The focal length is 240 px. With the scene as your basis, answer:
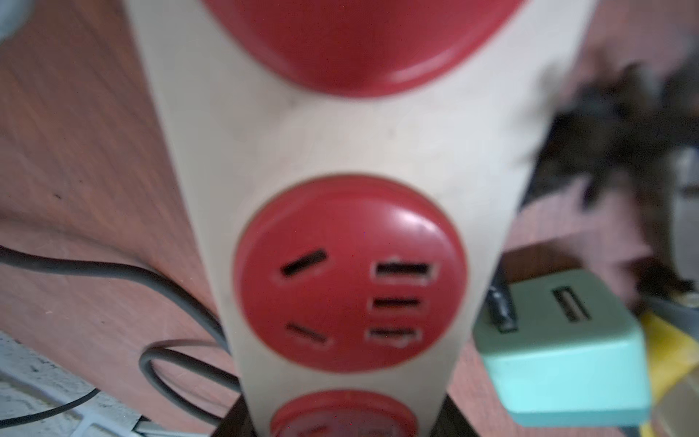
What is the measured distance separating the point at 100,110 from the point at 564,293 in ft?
0.532

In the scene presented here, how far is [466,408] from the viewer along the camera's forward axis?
148 mm

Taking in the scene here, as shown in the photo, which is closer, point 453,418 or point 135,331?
point 453,418

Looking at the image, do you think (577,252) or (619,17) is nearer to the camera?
(619,17)

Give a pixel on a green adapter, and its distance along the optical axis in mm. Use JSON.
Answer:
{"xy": [560, 348], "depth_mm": 68}

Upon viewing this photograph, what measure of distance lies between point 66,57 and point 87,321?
0.646ft

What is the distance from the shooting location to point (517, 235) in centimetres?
7.8

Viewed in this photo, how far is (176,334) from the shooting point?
0.556 feet

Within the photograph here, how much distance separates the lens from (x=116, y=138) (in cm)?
9.0

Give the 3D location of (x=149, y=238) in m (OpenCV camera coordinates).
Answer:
(-0.095, 0.006, 0.119)

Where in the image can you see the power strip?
(340, 143)

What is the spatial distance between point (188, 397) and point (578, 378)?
0.307m

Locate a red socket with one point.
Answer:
[350, 272]

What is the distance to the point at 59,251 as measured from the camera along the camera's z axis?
0.143m

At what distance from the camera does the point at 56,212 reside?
0.122 metres

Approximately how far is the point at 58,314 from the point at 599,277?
33.2cm

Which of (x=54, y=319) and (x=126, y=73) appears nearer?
(x=126, y=73)

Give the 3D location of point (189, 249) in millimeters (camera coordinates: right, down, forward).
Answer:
(-74, 11, 117)

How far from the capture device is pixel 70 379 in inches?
12.08

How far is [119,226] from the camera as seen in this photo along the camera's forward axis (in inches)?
4.66
